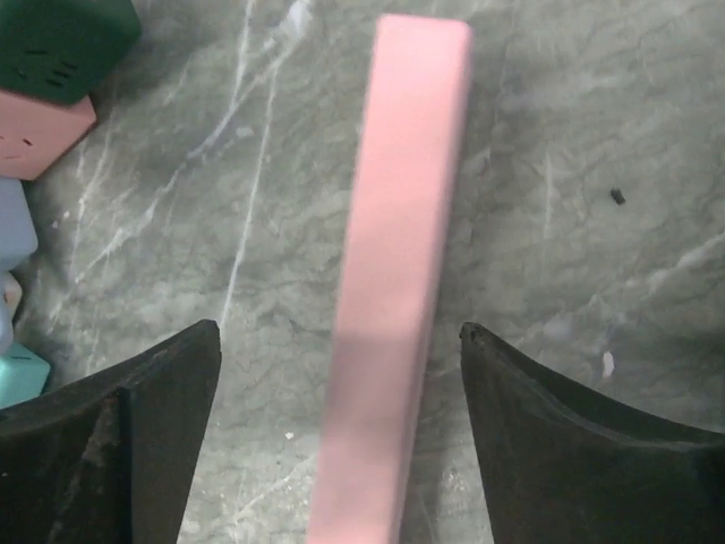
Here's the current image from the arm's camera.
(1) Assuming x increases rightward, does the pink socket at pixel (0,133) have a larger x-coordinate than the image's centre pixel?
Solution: no
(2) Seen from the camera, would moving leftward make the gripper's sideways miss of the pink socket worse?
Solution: no
